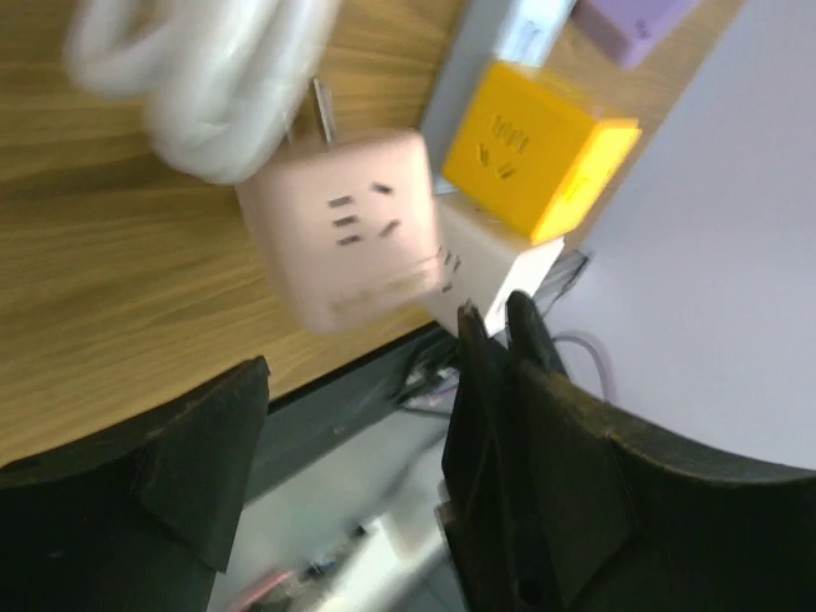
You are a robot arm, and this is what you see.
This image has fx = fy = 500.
can u tell if the yellow cube is left or right of gripper
Use a full sentence. Answer: The lateral correction needed for the yellow cube is to the right.
Are my finger tips less than 0.2 m off from the white power strip at (491,262)? True or false? Answer: true
Tool tip moves 0.065 m along its heading. Still short of the yellow cube afterwards? True or false? Answer: true
